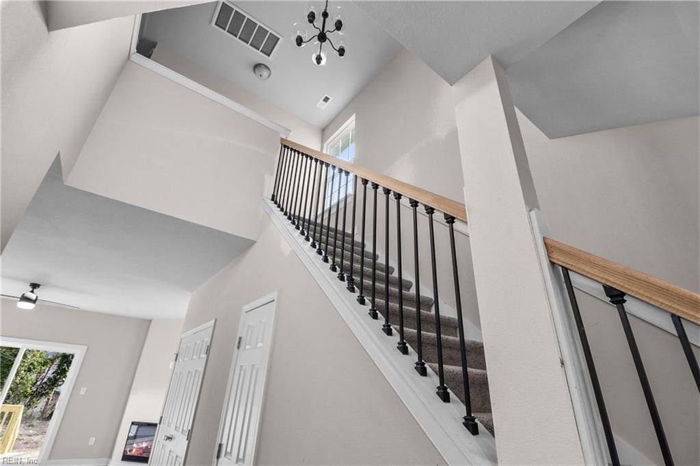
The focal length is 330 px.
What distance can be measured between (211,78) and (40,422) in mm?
7070

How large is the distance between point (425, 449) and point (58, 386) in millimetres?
8114

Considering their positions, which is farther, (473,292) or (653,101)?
(473,292)

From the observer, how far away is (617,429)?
1.67 m

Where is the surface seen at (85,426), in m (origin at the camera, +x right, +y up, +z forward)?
(-4.85, -3.55, 6.10)

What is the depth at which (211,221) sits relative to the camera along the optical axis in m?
3.09

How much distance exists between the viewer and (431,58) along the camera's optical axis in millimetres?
1461

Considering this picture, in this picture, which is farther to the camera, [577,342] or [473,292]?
[473,292]

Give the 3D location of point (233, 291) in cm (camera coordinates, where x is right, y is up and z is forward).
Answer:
(-120, -60, 343)

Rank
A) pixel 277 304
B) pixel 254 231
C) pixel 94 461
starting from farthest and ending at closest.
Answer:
pixel 94 461 → pixel 254 231 → pixel 277 304

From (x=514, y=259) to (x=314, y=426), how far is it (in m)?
1.28

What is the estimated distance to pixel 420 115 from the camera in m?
3.95

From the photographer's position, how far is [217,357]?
10.5ft

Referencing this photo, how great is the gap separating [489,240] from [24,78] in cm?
174

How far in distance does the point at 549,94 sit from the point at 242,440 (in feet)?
9.43

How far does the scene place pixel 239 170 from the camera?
3438 millimetres

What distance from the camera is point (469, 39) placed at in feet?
4.49

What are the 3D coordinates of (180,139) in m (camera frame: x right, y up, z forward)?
(-1.59, 0.88, 3.11)

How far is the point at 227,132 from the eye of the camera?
346 centimetres

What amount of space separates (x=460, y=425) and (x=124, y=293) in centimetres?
555

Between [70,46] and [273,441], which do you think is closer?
[70,46]

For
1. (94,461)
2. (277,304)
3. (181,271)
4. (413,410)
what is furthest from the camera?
(94,461)

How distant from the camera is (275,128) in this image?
152 inches
